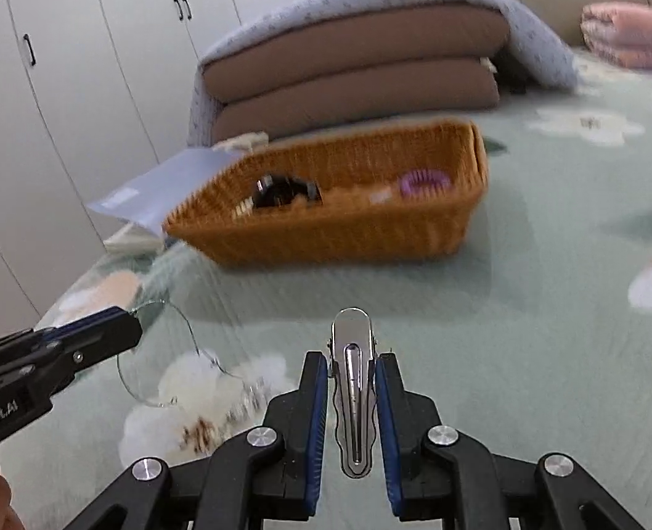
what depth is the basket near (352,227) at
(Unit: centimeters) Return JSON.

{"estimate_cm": 26.4}

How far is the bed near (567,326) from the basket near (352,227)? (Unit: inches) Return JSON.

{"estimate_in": 6.2}

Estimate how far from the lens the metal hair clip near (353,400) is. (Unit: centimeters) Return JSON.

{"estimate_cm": 12.0}

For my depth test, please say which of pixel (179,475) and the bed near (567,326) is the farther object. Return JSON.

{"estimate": "bed near (567,326)"}

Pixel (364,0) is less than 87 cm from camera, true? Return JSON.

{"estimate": true}

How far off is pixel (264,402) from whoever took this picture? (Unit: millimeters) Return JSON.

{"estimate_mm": 213}

